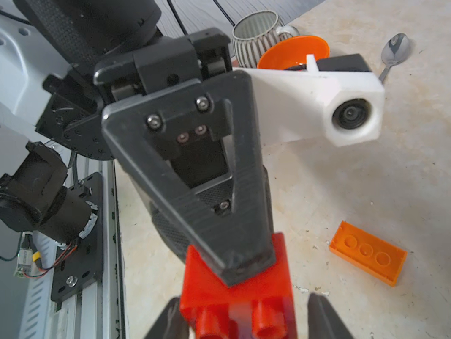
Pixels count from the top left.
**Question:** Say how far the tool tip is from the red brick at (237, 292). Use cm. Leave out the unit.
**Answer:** 2.0

